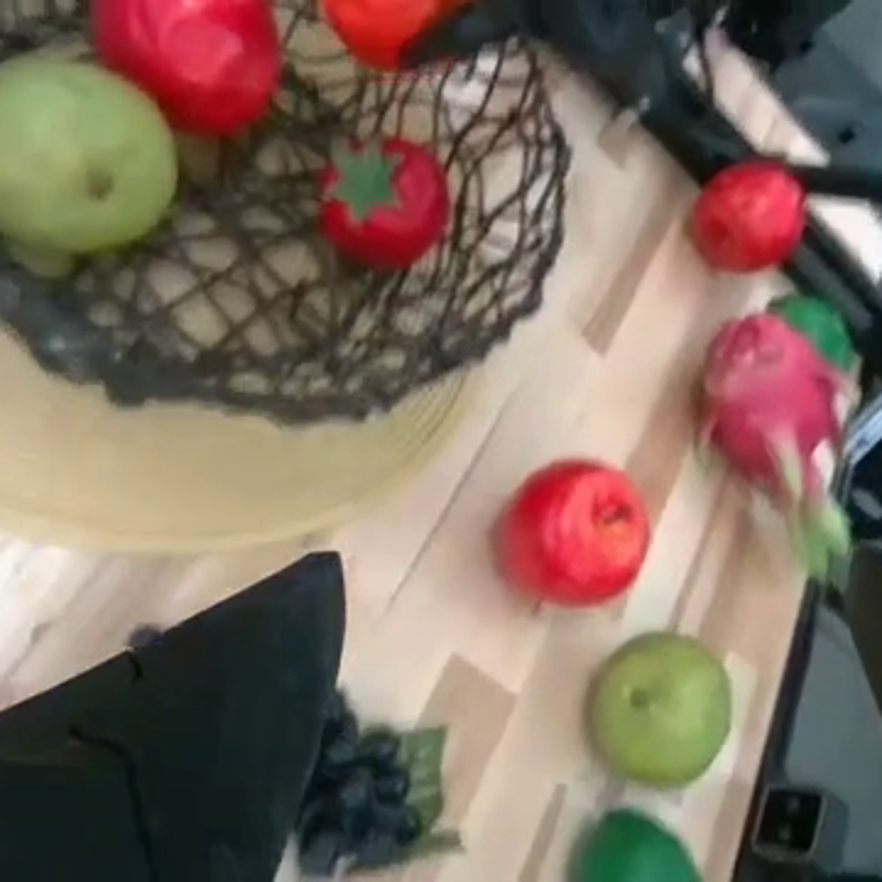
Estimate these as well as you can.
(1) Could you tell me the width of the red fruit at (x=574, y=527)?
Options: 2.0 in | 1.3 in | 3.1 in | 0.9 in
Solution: 3.1 in
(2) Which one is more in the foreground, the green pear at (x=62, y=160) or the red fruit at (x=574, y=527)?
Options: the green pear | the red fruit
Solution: the green pear
